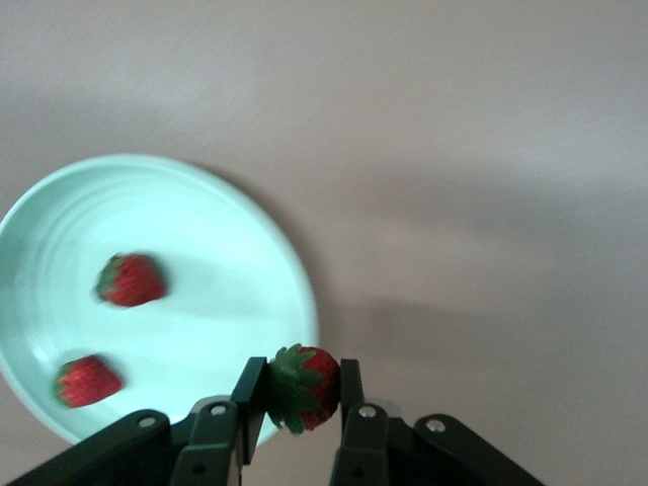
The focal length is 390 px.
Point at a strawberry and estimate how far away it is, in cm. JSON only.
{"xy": [305, 374], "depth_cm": 13.9}
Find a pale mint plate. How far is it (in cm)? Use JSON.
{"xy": [239, 303], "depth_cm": 23.9}
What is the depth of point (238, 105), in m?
0.219
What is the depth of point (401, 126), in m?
0.216
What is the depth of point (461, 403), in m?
0.252
